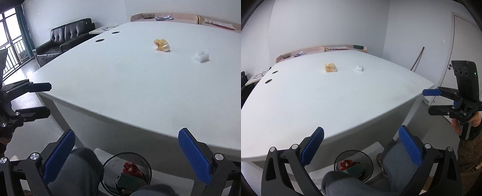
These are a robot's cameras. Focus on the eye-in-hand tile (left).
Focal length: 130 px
Please give distance of the point at (25, 51) from the point at (92, 13). (in metres) Roughly is fine. Tell me briefly.
Answer:
Around 3.9 m, point to point.
In this picture, how far from the camera is the black leather sofa seen at (66, 37)? (in metres) Roughly is fine. Tell me briefly.
Answer:
Around 2.5 m.
What's the straight distance from the black leather sofa seen at (66, 37) over to the point at (69, 143)? (in metres) Roughly is fine. Tell me briefly.
Answer:
Approximately 3.1 m.
